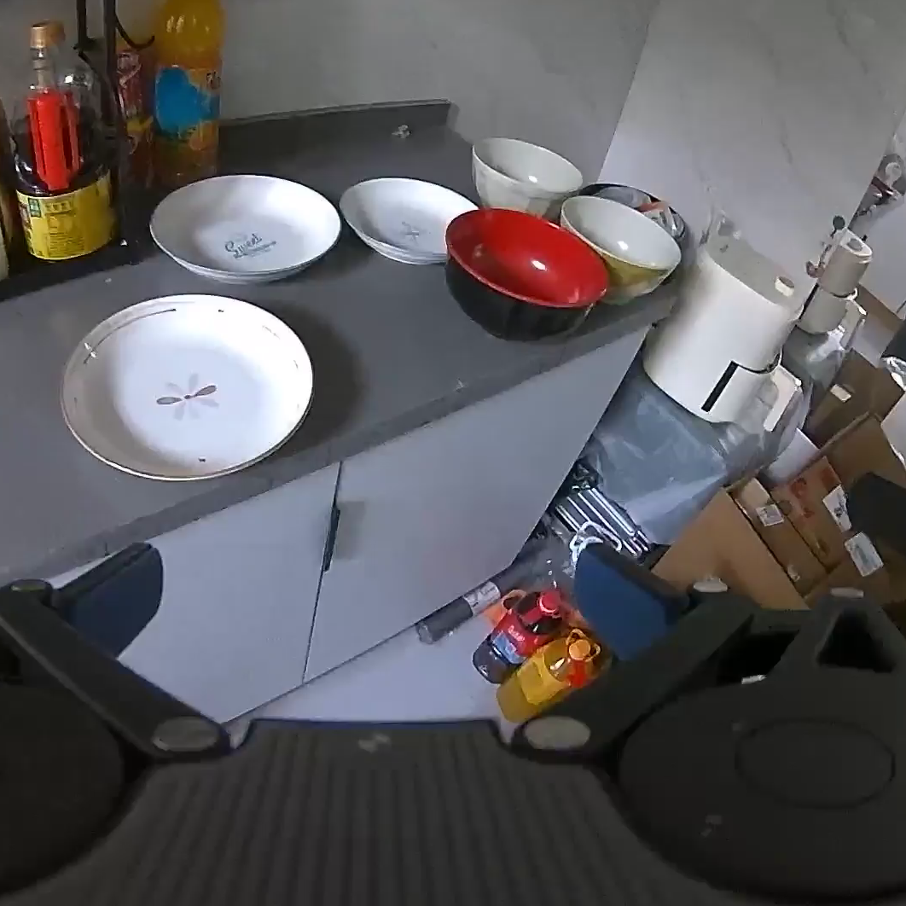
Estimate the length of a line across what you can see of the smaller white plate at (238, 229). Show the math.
True size ≈ 20.1 cm
Opposite edges: (150, 229), (339, 229)
Size in pixels = 339 - 150 = 189 px
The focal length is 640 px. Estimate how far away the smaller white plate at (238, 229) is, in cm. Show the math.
Depth = focal length * true size / size in pixels = 640 * 20.1 / 189 = 68.1 cm
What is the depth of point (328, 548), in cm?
65.8
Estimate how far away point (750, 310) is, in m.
0.82
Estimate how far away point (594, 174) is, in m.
1.37
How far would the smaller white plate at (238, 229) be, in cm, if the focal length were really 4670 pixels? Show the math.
Depth = focal length * true size / size in pixels = 4670 * 20.1 / 189 = 496.7 cm
